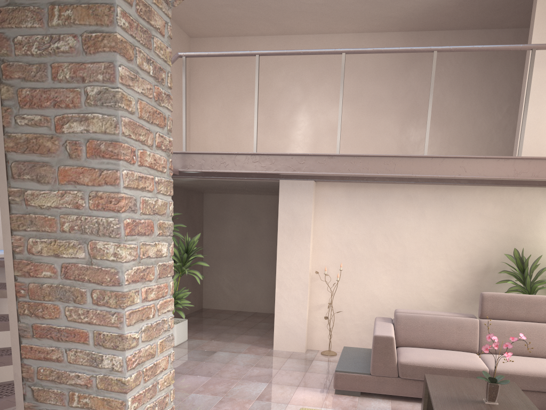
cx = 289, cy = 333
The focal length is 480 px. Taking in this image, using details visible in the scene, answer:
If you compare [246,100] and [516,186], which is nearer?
[516,186]

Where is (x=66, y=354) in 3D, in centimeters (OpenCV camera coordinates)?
(-79, 7, 172)

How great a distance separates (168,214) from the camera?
1.91 m

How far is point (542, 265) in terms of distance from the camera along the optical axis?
5.40 meters

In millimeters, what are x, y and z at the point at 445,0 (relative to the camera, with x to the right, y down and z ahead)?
(1894, -4042, 5865)

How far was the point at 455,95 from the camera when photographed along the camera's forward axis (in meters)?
6.84

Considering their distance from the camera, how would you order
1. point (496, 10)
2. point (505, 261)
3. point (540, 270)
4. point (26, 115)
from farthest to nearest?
point (496, 10), point (505, 261), point (540, 270), point (26, 115)

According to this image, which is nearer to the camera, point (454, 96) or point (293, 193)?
point (293, 193)

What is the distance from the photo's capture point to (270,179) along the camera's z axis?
574 centimetres

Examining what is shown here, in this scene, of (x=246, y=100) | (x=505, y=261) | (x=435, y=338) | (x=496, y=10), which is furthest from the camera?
(x=246, y=100)

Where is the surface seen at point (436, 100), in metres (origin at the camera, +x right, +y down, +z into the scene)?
(2.10, -3.34, 6.90)

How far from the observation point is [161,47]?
173 cm

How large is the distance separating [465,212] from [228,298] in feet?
14.9

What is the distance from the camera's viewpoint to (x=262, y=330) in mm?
7110

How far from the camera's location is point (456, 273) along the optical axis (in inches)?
220

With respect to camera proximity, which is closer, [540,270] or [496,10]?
[540,270]

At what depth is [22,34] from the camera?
1.52 m

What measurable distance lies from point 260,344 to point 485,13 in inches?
201

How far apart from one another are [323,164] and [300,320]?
5.97ft

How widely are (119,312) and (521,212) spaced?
5011 millimetres

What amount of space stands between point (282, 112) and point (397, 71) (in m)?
1.74

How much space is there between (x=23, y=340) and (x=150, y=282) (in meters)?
0.49

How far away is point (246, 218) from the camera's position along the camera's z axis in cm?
836
